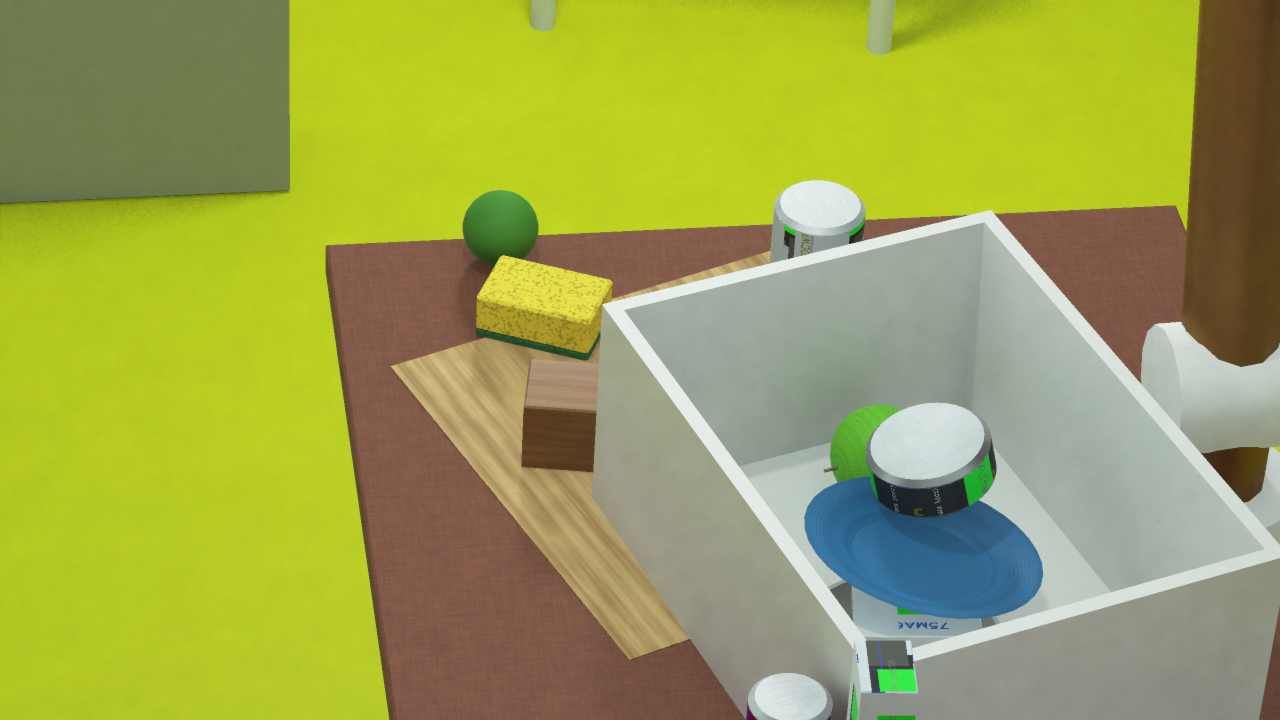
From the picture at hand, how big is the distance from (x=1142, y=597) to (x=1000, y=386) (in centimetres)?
37.3

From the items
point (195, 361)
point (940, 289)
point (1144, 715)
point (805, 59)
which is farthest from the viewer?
point (805, 59)

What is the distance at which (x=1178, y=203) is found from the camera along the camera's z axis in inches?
186.16

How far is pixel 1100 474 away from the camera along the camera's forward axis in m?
2.987

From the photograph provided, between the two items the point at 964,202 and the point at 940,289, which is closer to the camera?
the point at 940,289

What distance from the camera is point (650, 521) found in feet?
9.769

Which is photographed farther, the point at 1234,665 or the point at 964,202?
the point at 964,202

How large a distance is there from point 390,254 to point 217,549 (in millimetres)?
980

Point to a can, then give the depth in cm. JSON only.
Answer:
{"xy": [931, 460], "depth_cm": 291.1}

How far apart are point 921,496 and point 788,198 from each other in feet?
1.104

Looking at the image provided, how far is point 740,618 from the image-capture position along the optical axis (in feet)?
9.403

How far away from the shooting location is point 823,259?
302.0 centimetres

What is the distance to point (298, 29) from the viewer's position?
4.913 meters

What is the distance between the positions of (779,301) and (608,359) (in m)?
0.131

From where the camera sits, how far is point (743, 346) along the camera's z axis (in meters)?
3.034

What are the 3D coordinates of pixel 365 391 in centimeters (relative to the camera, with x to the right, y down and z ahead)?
(-19.8, 2.3, 315.6)

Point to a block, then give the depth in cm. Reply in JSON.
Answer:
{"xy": [560, 415], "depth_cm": 306.3}

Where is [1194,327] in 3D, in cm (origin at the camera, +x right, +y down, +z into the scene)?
(37.8, -2.2, 298.3)

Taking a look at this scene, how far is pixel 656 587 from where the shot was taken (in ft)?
9.830
